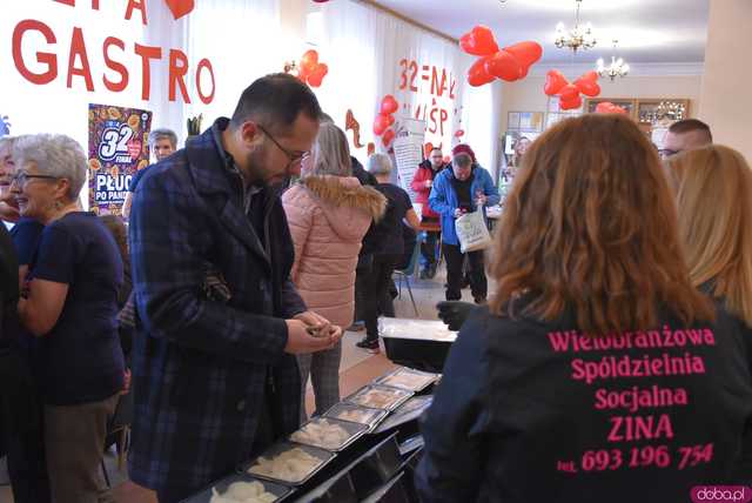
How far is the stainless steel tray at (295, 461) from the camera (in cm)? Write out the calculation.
Edges: (245, 470), (335, 454)
True size ~ 20.6 cm
Size in the image = sqrt((335 - 245)**2 + (470 - 454)**2) = 91 px
Focal length ~ 680 px
Depth = focal length * true size / size in the image = 680 * 20.6 / 91 = 153.9 cm
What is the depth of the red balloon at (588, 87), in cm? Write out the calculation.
Edges: (576, 86), (600, 86)
True size ~ 31.5 cm
Size in the image = 600 - 576 = 24 px
Depth = focal length * true size / size in the image = 680 * 31.5 / 24 = 892.5 cm
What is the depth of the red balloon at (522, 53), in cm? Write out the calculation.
Edges: (504, 49), (543, 49)
True size ~ 39.2 cm
Size in the image = 543 - 504 = 39 px
Depth = focal length * true size / size in the image = 680 * 39.2 / 39 = 683.5 cm
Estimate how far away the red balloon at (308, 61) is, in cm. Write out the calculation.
Edges: (309, 48), (309, 70)
True size ~ 20.6 cm
Size in the image = 70 - 48 = 22 px
Depth = focal length * true size / size in the image = 680 * 20.6 / 22 = 636.7 cm
